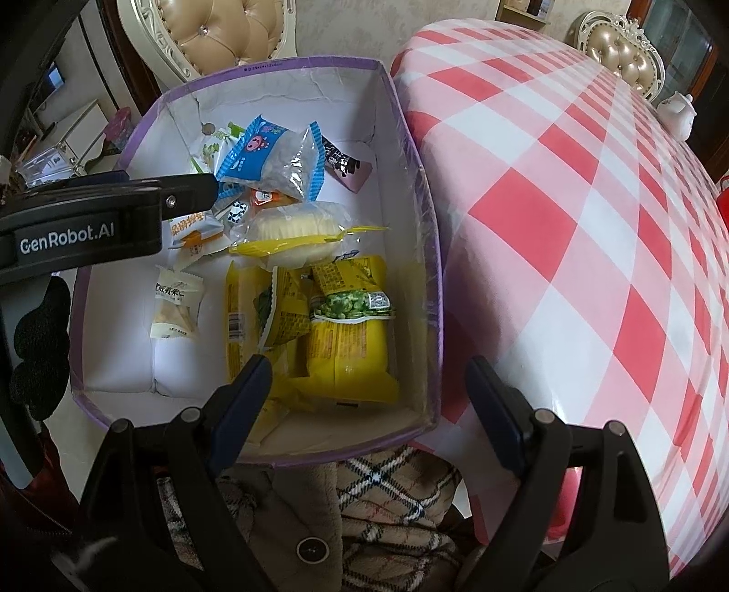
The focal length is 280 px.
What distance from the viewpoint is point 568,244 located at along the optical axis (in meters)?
0.126

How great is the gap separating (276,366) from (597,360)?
0.199m

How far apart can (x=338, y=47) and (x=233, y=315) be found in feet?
3.843

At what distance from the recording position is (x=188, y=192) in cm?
9.7

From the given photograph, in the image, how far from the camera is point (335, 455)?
10.7cm

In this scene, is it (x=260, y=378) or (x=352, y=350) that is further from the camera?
(x=352, y=350)

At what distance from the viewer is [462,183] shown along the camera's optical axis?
0.138m

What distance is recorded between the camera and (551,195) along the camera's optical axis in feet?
0.459

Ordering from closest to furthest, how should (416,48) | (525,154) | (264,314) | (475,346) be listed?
(475,346)
(525,154)
(264,314)
(416,48)

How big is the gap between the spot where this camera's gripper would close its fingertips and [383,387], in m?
0.045

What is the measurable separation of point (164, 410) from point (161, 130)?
0.896 feet

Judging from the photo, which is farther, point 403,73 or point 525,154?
point 403,73

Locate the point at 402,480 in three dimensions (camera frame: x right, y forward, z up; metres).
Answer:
(0.032, 0.224, -0.192)

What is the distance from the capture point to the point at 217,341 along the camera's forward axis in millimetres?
213

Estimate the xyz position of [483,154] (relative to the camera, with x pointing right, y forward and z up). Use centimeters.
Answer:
(7.0, 14.9, 8.0)

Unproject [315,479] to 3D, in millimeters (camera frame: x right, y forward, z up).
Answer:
(-49, 201, -174)

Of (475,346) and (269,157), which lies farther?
(269,157)

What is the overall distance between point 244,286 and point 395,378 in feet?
0.436

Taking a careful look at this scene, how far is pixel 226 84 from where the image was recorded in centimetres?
20.7

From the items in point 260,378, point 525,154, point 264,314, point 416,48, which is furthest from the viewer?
point 416,48

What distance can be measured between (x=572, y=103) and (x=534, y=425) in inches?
14.06

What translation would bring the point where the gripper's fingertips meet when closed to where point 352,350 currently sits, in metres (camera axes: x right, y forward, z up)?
(-0.011, 0.036, -0.004)

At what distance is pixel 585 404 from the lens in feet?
0.303

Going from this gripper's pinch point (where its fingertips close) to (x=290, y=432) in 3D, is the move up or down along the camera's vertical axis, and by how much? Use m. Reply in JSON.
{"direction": "down", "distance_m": 0.052}

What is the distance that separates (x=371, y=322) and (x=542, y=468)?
13.2cm

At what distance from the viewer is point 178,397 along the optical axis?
202 mm

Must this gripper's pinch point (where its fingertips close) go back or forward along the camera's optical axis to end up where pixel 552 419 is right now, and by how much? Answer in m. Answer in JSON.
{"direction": "back", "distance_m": 0.063}
